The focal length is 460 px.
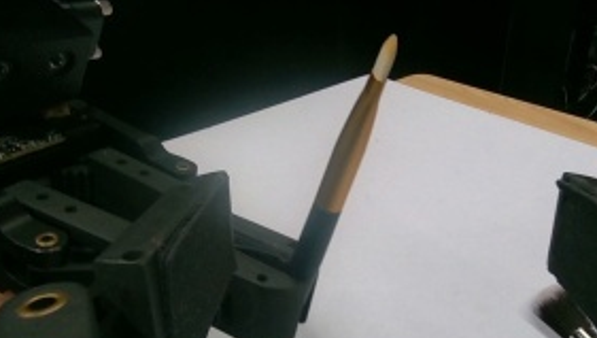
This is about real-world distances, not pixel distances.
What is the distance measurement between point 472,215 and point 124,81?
3.024 ft

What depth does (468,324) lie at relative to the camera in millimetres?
250

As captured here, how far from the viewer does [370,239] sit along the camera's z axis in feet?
1.077

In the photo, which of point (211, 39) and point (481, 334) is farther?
point (211, 39)

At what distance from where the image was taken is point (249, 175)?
432 mm

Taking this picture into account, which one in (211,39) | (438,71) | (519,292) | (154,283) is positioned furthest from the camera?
(438,71)

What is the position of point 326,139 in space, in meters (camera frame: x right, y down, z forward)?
(0.030, -0.030, 0.480)

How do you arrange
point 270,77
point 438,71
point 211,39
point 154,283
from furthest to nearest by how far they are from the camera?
1. point 438,71
2. point 270,77
3. point 211,39
4. point 154,283

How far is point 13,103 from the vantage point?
15.0 centimetres

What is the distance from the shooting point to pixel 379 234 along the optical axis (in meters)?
0.332

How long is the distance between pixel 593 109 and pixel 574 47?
10.25 inches

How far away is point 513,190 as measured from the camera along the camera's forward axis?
1.182ft

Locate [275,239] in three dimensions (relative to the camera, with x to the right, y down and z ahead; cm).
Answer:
(-0.7, 2.2, 14.3)

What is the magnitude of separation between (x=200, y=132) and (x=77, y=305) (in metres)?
0.472

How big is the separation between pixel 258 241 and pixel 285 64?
123.8 centimetres

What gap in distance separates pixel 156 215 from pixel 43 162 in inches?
3.65

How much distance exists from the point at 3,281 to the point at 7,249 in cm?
1.4

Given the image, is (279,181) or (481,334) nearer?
(481,334)

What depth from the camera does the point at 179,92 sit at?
116.6 centimetres

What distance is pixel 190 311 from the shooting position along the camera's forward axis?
7.7 centimetres

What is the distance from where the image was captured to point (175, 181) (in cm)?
16.2

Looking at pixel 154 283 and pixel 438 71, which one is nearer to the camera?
pixel 154 283

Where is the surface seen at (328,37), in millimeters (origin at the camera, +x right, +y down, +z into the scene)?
(93, -393, 1392)
